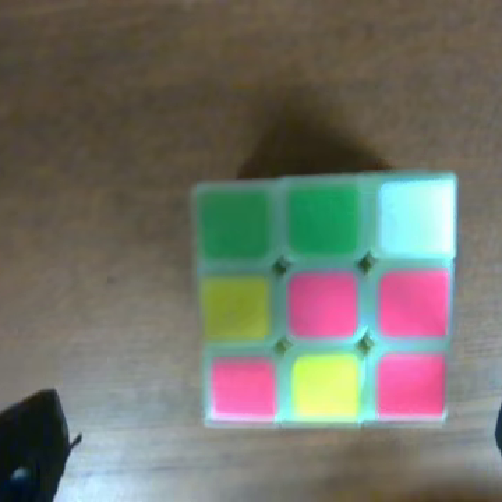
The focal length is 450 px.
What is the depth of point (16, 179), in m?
0.162
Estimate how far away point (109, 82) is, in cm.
15.3
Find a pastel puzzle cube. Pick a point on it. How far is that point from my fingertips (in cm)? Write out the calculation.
Where the fingertips would meet: pixel (284, 412), depth ≈ 9.5 cm
Pastel puzzle cube: pixel (328, 248), depth ≈ 9.7 cm
Forward = object depth - fingertip depth = 9.7 - 9.5 = 0.2 cm
Right of the fingertips ≈ 0.9 cm
Down from the fingertips ≈ -3.4 cm
Total distance = sqrt(forward^2 + right^2 + down^2) = sqrt(0.2^2 + 0.9^2 + (-3.4)^2) = 3.5 cm
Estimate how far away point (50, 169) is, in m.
0.160
